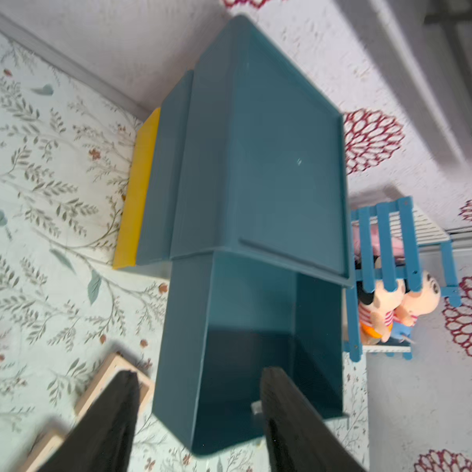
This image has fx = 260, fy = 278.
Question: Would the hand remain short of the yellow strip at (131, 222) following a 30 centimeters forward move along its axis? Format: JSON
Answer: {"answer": false}

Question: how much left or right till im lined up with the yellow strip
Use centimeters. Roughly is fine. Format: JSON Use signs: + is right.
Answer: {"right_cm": -9}

